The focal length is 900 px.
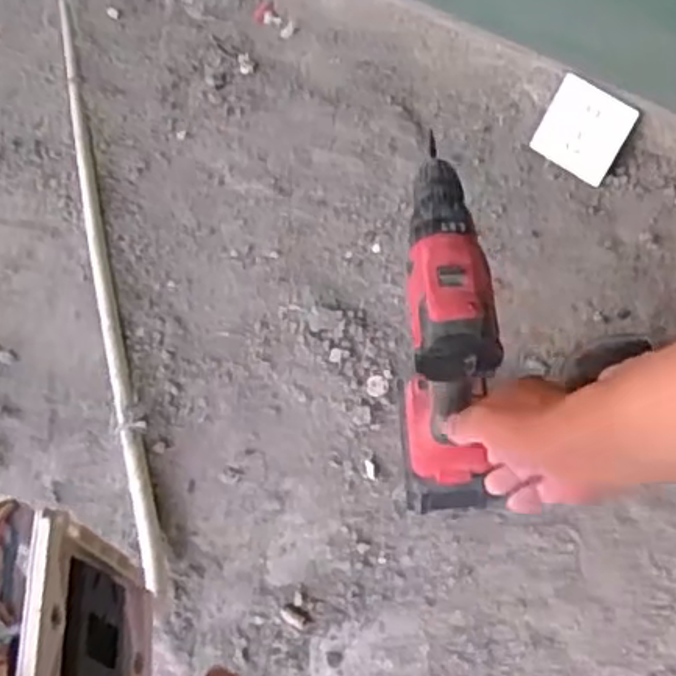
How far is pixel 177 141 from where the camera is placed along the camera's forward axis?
98.6 cm

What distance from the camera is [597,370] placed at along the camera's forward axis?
750 millimetres

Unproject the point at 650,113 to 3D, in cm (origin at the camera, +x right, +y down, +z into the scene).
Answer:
(31.0, -22.4, 85.8)

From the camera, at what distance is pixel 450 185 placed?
610mm

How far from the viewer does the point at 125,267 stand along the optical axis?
895 mm

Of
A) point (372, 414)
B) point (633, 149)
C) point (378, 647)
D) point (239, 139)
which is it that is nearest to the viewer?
point (378, 647)

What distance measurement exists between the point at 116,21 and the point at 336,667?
2.604 feet

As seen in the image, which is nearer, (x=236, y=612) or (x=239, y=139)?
(x=236, y=612)

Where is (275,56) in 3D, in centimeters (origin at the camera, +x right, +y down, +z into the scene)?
(-7.3, -33.2, 104.8)

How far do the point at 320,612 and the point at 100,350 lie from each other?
0.326 meters

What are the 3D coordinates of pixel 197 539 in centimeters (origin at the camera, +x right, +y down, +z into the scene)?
(-11.3, 16.3, 75.4)

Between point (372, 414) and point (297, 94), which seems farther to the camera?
point (297, 94)

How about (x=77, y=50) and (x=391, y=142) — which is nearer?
(x=391, y=142)

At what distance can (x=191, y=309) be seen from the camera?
2.844 ft

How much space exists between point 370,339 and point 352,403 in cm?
6.7

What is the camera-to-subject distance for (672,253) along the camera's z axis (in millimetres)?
828

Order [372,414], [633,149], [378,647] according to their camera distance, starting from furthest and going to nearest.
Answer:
[633,149] → [372,414] → [378,647]

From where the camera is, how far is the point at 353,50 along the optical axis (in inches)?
40.14

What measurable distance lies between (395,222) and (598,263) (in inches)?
7.98

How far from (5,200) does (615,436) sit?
0.739 m

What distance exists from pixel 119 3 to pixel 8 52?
14.4 cm

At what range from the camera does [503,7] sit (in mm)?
1000

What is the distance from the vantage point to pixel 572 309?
80.7cm
